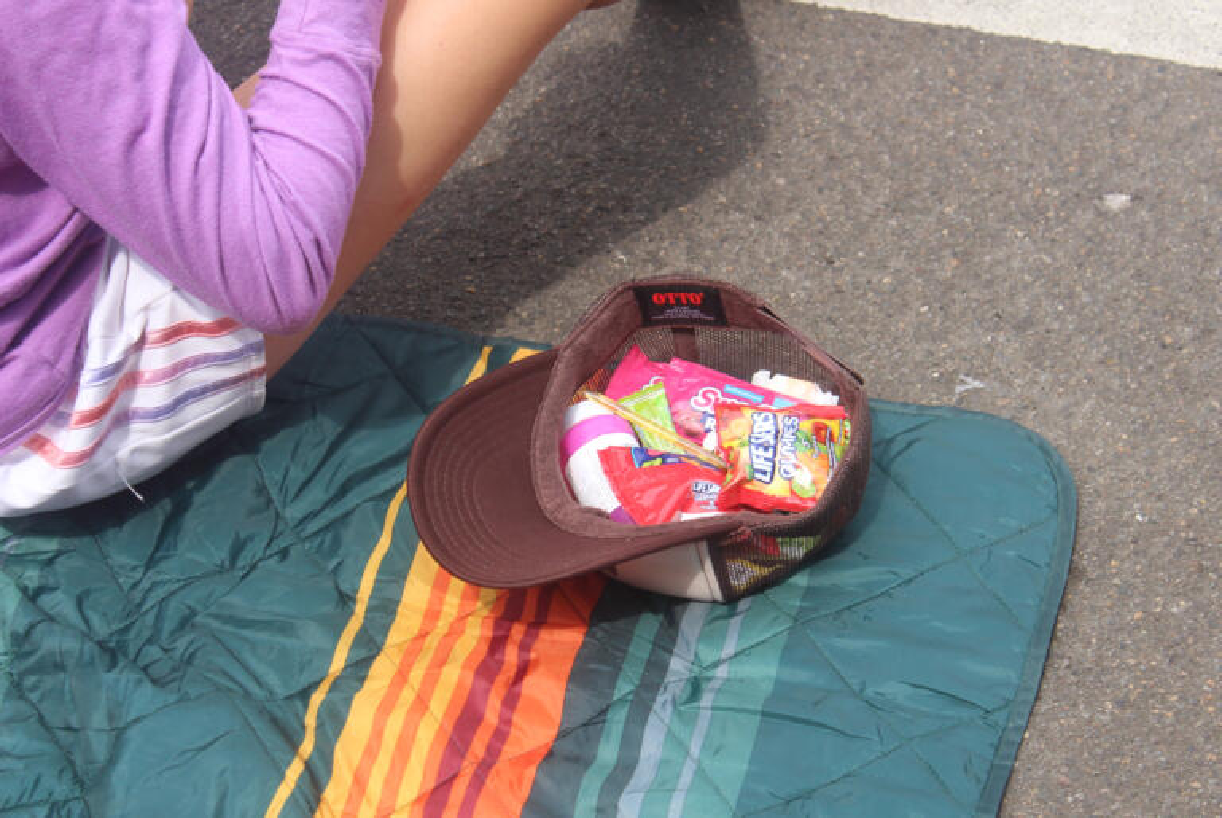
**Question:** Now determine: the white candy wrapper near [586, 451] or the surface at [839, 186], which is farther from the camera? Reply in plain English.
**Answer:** The surface at [839, 186], I'd say.

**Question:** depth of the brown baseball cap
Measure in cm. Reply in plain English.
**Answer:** Roughly 99 centimeters.

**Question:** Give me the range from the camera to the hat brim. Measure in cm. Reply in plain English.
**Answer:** The depth is 99 centimeters.

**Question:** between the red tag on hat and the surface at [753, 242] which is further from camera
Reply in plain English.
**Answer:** That would be the surface at [753, 242].

